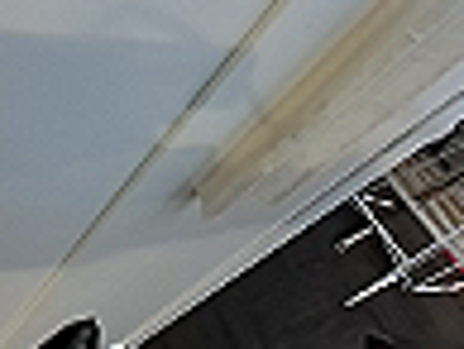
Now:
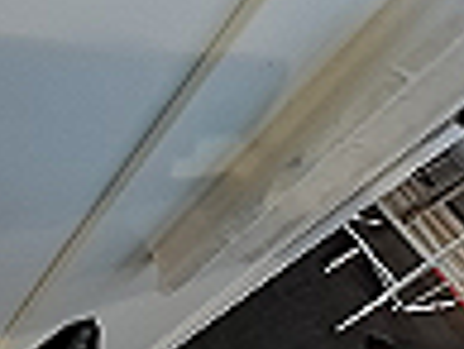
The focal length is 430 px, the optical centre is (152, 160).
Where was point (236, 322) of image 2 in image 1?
[250, 290]
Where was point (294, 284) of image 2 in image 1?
[307, 259]
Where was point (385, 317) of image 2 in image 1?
[394, 296]
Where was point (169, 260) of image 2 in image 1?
[211, 192]
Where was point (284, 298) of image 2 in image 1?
[297, 272]
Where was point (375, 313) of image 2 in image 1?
[386, 289]
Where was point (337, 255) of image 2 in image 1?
[347, 236]
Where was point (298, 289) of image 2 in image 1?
[311, 263]
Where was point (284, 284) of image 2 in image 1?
[297, 258]
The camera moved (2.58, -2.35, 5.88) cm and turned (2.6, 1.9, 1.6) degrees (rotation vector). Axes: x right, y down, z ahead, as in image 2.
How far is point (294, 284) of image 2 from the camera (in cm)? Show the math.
Match in image 1: (307, 259)
Lens distortion: small
Corrected for the turn = (307, 259) rotated by (-2.6, -1.9, -1.6) degrees = (296, 274)
Parallax in y = 274 - 284 = -10 px
Pixels from centre = 274 - 160 = 114 px
Depth = (focal length * move down - pixels from centre * move ahead) / parallax = (430 * (-2.35) - 114 * 5.88) / (-10) = (-1010.5 - 670.32) / (-10) = -1680.82 / (-10) = 168.1 cm
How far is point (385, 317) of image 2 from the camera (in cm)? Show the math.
Match in image 1: (394, 296)
Lens distortion: small
Corrected for the turn = (394, 296) rotated by (-2.6, -1.9, -1.6) degrees = (383, 308)
Parallax in y = 308 - 317 = -9 px, too small to triangulate
Estimated depth ~ 181.3 cm
